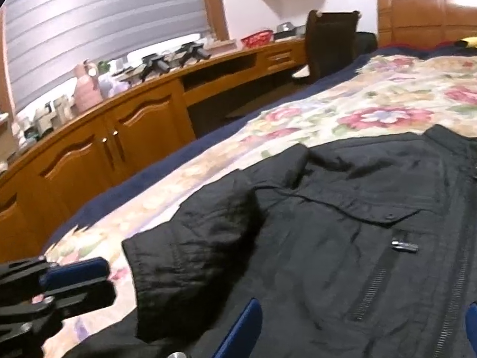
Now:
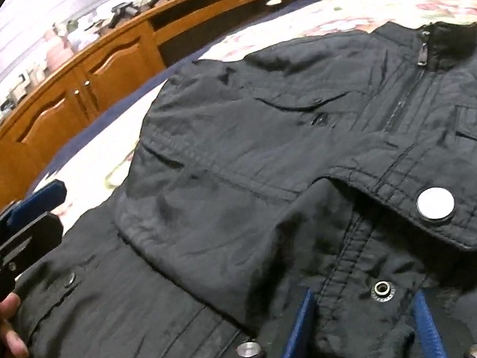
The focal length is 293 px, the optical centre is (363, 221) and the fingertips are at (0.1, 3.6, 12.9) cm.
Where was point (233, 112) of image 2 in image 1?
[309, 219]
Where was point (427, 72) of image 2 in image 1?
out of view
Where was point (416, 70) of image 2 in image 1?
[472, 183]
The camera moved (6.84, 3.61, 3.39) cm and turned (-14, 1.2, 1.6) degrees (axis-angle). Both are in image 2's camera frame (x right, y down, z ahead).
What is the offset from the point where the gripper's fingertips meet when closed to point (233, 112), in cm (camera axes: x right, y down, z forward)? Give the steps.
In image 1: (309, 219)
Lens distortion: too large to triangulate
Depth ≈ 22.4 cm
Right of the camera ≈ -11.2 cm
Down from the camera ≈ -9.4 cm
From the fingertips = (right, down, depth) - fingertips = (-11.2, -9.4, 22.4) - (0.1, 3.6, 12.9) = (-11.3, -13.0, 9.5) cm
Would the fingertips close on that exact spot? no
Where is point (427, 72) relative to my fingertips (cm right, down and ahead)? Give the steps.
In image 1: out of view, so can't triangulate
Depth ≈ 28.9 cm
Right of the camera ≈ 7.1 cm
Down from the camera ≈ -16.5 cm
From the fingertips = (right, down, depth) - fingertips = (7.1, -16.5, 28.9) - (0.1, 3.6, 12.9) = (7.0, -20.1, 16.0) cm
Would the fingertips close on that exact spot? no
